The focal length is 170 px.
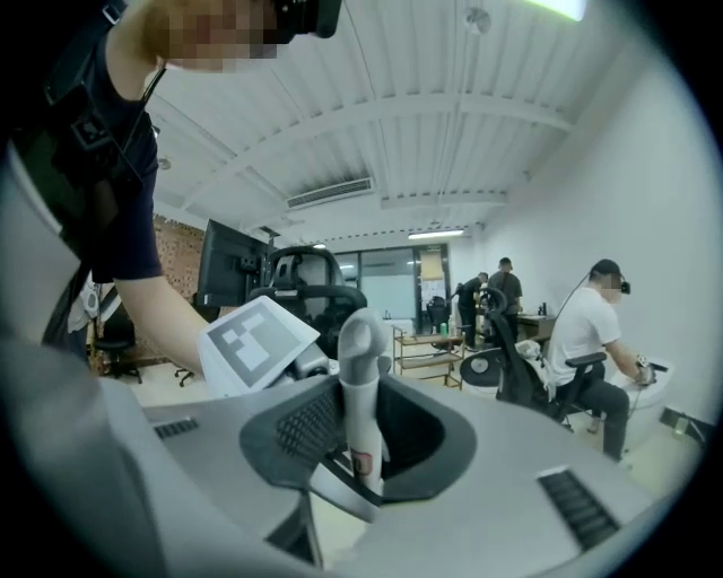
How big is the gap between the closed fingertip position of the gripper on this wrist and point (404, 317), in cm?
451.6

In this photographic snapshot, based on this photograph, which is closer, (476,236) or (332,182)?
(332,182)

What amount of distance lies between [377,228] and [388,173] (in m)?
1.902

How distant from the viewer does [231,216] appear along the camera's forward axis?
2827mm

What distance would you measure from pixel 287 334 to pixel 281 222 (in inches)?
138.19

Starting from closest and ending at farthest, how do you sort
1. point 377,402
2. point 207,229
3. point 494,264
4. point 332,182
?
point 377,402
point 207,229
point 332,182
point 494,264

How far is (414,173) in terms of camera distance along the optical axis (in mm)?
2170

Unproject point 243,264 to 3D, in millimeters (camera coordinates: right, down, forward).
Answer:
(-1003, -194, 1295)

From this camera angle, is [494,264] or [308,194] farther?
[494,264]

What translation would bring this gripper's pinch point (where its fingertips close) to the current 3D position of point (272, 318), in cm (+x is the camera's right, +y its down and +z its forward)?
(-6.3, -2.7, 2.1)

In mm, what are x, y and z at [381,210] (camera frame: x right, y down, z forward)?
(379, -1358, 2842)

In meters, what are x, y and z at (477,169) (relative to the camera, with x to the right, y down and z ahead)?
(1.722, -1.723, 1.905)

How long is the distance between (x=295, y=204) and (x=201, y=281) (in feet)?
6.250

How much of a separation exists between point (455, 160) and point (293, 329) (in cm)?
279.3

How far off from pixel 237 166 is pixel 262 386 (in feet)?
8.591

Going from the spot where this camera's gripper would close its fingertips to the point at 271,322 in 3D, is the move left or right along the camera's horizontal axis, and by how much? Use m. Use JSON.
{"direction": "left", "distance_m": 0.063}

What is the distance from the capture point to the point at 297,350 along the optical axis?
0.401 ft

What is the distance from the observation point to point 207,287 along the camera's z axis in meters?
1.042

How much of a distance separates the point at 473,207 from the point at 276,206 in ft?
12.616

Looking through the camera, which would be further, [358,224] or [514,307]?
[358,224]

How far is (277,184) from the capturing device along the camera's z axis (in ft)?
7.534

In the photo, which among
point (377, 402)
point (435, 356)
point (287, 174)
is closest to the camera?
point (377, 402)

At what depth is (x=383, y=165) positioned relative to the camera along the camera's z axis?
203.9 cm

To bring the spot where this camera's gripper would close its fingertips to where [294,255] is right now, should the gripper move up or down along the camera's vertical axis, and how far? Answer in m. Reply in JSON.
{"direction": "up", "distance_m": 0.160}

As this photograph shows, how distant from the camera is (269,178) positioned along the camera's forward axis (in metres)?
2.138

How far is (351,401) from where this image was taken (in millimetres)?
88

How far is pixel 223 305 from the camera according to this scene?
115.2 cm
